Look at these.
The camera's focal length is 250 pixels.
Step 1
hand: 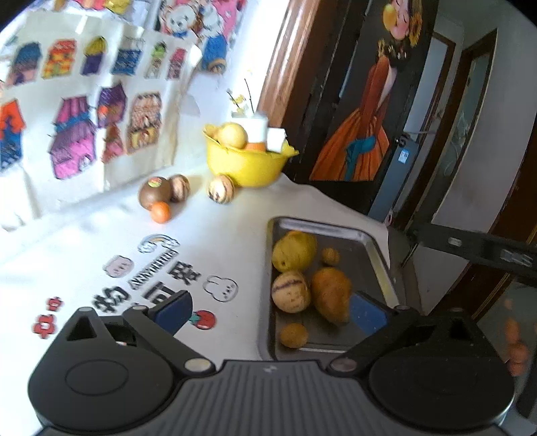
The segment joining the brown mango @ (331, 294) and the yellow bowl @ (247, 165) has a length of 310mm.
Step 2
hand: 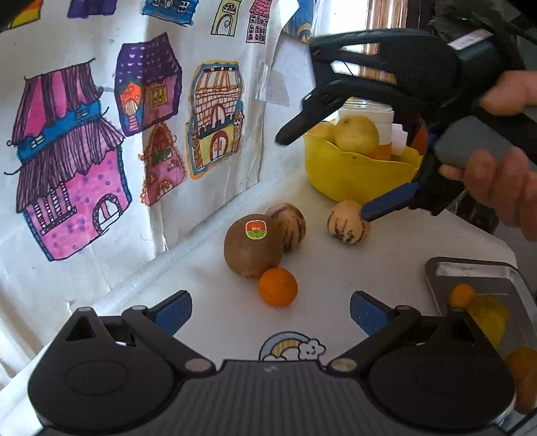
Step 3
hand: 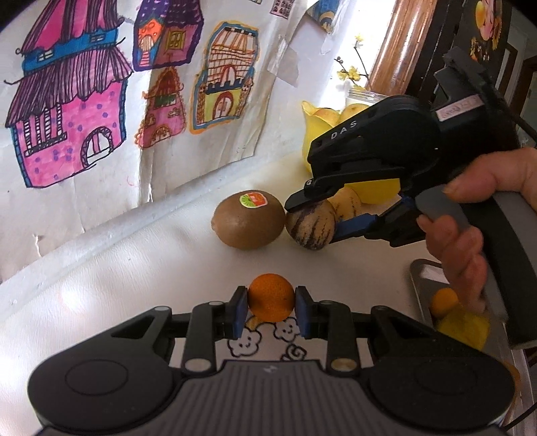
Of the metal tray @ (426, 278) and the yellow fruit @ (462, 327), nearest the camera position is the yellow fruit.
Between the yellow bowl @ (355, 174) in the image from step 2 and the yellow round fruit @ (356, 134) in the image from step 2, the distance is 55mm.
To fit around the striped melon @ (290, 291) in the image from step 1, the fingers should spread 43mm.
